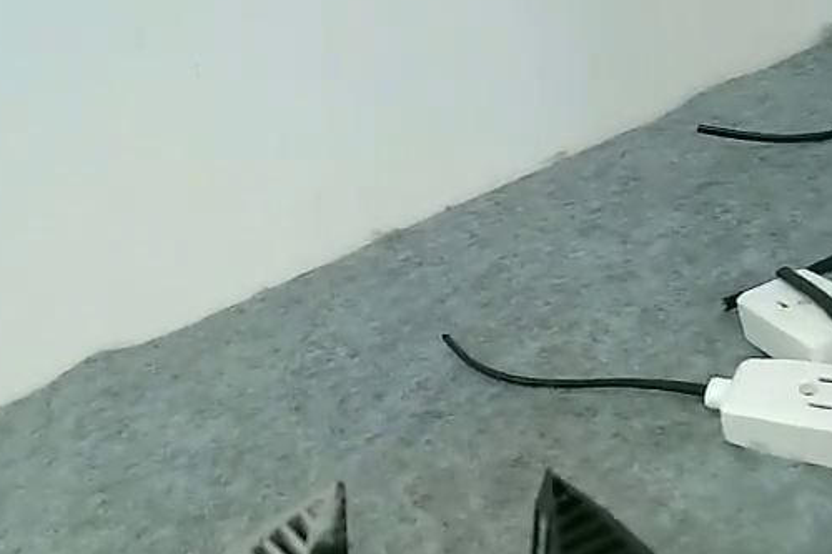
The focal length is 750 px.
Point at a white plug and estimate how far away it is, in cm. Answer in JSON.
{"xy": [814, 413], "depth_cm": 23.3}
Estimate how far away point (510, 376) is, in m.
0.32
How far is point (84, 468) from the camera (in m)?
0.37
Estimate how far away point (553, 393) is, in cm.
30.6
